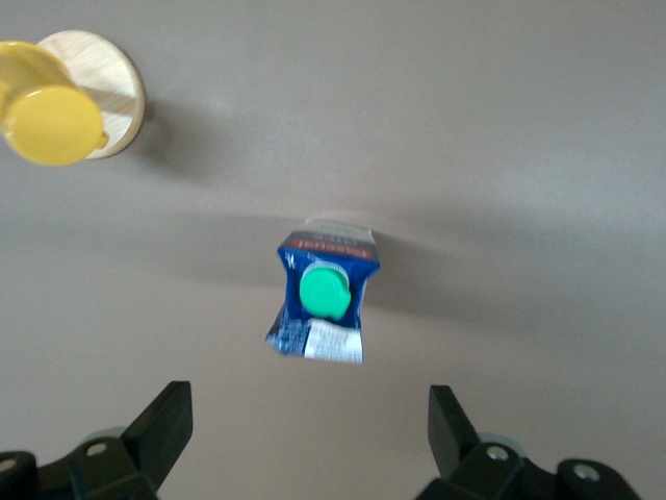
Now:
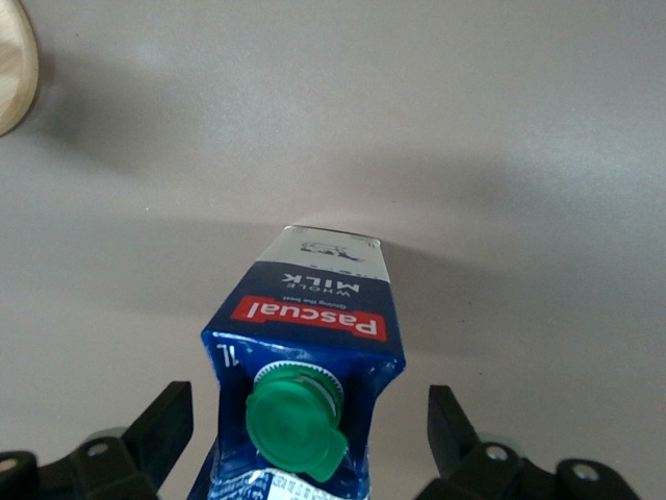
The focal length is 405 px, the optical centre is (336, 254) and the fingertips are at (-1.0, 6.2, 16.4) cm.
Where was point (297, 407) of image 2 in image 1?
[326, 281]
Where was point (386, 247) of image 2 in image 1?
[375, 235]
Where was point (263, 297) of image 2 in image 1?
[305, 239]
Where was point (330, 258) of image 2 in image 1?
[339, 232]
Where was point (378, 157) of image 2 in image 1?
[370, 174]
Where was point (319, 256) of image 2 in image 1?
[332, 231]
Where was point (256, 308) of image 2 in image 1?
[302, 243]
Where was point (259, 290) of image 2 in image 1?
[302, 238]
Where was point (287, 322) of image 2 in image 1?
[319, 250]
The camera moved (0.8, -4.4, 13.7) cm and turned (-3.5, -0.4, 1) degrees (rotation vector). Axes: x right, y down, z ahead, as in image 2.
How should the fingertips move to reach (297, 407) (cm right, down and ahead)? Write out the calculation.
Match in image 1: (326, 281)
Lens distortion: small
Corrected for the turn = (326, 281) rotated by (3.5, 0.4, -1) degrees = (329, 256)
Shift in y = 256 - 407 = -151 px
Pixels from centre = 256 - 254 = 2 px
Depth = (focal length * move down - pixels from centre * move ahead) / shift = (405 * (-4.4) - 2 * 13.7) / (-151) = (-1782 - 27.4) / (-151) = -1809.4 / (-151) = 12.0 cm
Right of the camera = (x - centre x) * depth / focal length = (297 - 336) * 12.0 / 405 = -1.2 cm
Down from the camera = (y - centre y) * depth / focal length = (407 - 254) * 12.0 / 405 = 4.5 cm
Offset = (right, down, depth) - fingertips = (-1.2, 4.5, 12.0) - (-1.0, 6.2, 16.4) = (-0.2, -1.7, -4.4) cm
Would the fingertips close on that exact spot? no
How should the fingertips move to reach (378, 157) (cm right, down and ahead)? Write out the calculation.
Match in image 1: (370, 174)
Lens distortion: small
Corrected for the turn = (370, 174) rotated by (3.5, 0.4, -1) degrees = (372, 147)
Shift in y = 147 - 157 = -10 px
Pixels from centre = 147 - 254 = -107 px
Depth = (focal length * move down - pixels from centre * move ahead) / shift = (405 * (-4.4) - (-107) * 13.7) / (-10) = (-1782 - (-1465.9)) / (-10) = -316.1 / (-10) = 31.6 cm
Right of the camera = (x - centre x) * depth / focal length = (378 - 336) * 31.6 / 405 = 3.3 cm
Down from the camera = (y - centre y) * depth / focal length = (157 - 254) * 31.6 / 405 = -7.6 cm
Offset = (right, down, depth) - fingertips = (3.3, -7.6, 31.6) - (-1.0, 6.2, 16.4) = (4.3, -13.8, 15.2) cm
Would the fingertips close on that exact spot? no
